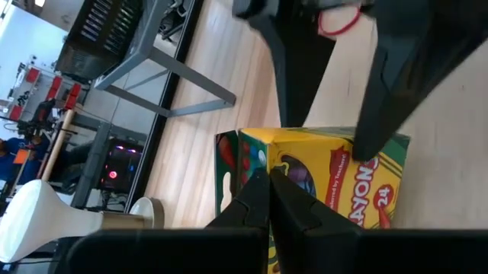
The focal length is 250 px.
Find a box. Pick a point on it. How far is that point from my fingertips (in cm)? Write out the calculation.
Where the fingertips would meet: at (268, 182), depth ≈ 11.0 cm
Box: at (354, 186), depth ≈ 12.6 cm
Forward = object depth - fingertip depth = 12.6 - 11.0 = 1.6 cm
Right of the fingertips ≈ 4.6 cm
Down from the fingertips ≈ 0.5 cm
Distance = sqrt(forward^2 + right^2 + down^2) = sqrt(1.6^2 + 4.6^2 + 0.5^2) = 4.9 cm
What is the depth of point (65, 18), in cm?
319.5
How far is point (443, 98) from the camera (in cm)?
16.3
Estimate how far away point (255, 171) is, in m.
0.102
